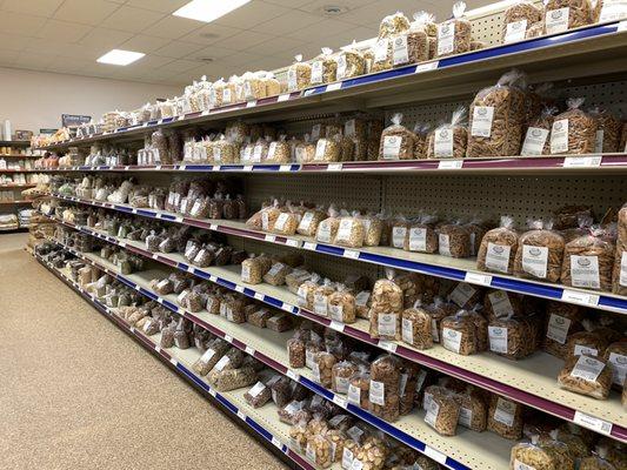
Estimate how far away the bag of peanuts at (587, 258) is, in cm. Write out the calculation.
Opposite edges: (593, 226), (593, 290)
Actual size ≈ 19.4 cm
Size in pixels = 290 - 226 = 64 px
Focal length ≈ 440 px
Distance = focal length · actual size / size in pixels = 440 · 19.4 / 64 = 133.4 cm
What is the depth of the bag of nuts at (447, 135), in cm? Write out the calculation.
Opposite edges: (459, 105), (458, 158)
Actual size ≈ 20.0 cm
Size in pixels = √((459 - 458)² + (158 - 105)²) = 53 px
Distance = focal length · actual size / size in pixels = 440 · 20.0 / 53 = 166.0 cm
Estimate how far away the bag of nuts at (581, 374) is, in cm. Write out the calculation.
Opposite edges: (561, 368), (611, 382)
Actual size ≈ 16.5 cm
Size in pixels = √((611 - 561)² + (382 - 368)²) = 52 px
Distance = focal length · actual size / size in pixels = 440 · 16.5 / 52 = 139.6 cm
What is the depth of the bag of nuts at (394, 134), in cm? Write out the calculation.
Opposite edges: (396, 112), (396, 160)
Actual size ≈ 20.6 cm
Size in pixels = 160 - 112 = 48 px
Distance = focal length · actual size / size in pixels = 440 · 20.6 / 48 = 188.8 cm
